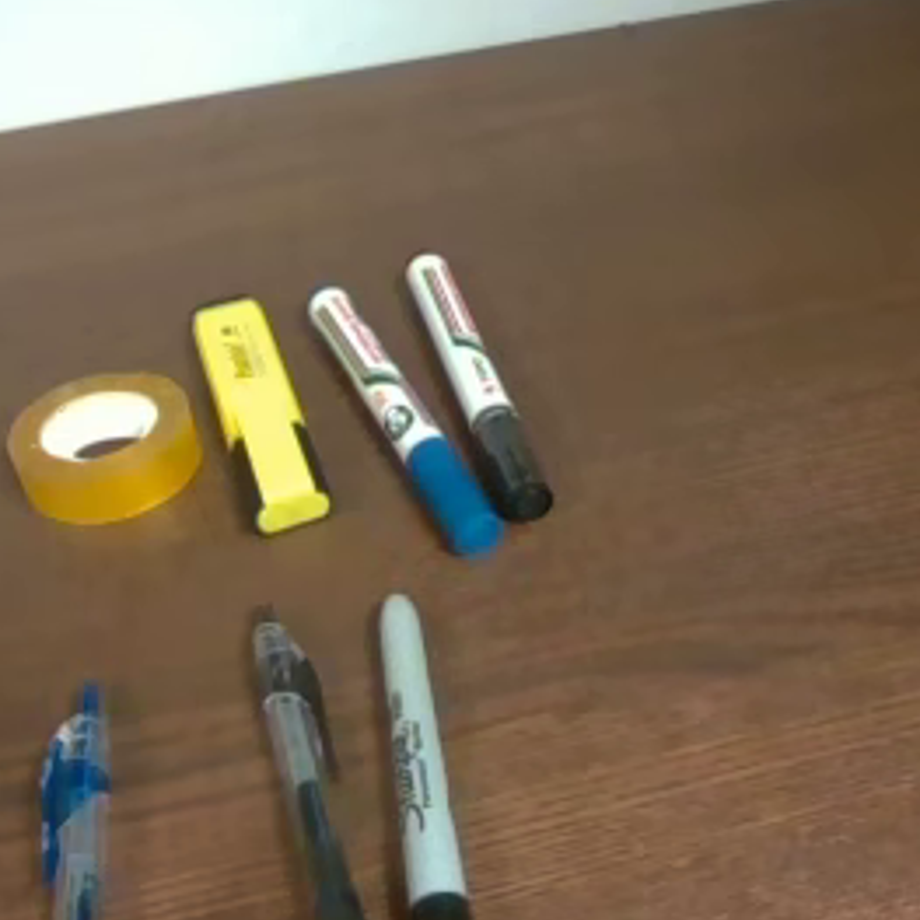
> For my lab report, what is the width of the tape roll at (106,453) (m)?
0.056 meters or so.
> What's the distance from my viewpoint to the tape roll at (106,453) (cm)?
The tape roll at (106,453) sits about 36.3 centimeters away.
